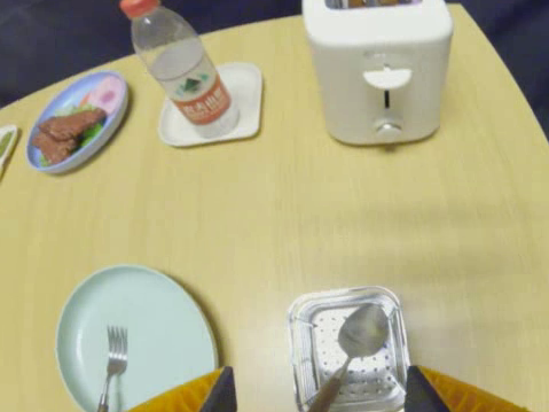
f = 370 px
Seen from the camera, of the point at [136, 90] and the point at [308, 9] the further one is the point at [136, 90].
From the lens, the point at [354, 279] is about 31.9 centimeters away.
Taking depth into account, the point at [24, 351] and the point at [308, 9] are 55.0 centimeters apart.
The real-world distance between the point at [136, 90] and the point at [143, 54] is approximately 25.5 centimeters.
